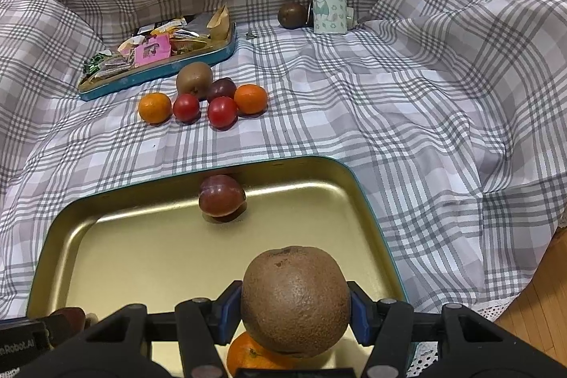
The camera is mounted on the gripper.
> Which half of the photo, right or left, would you crop off to keep the part of the gold tray at <142, 243>?
right
> In a depth visualization where nearer surfaces are drawn brighter, which would appear brighter, the kiwi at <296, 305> or the dark round fruit at <291, 16>?
the kiwi
> First claim: the dark round fruit at <291, 16> is closer to the camera than the kiwi. Second claim: the kiwi is closer to the camera than the dark round fruit at <291, 16>. Which should be rejected, the first claim or the second claim?
the first claim
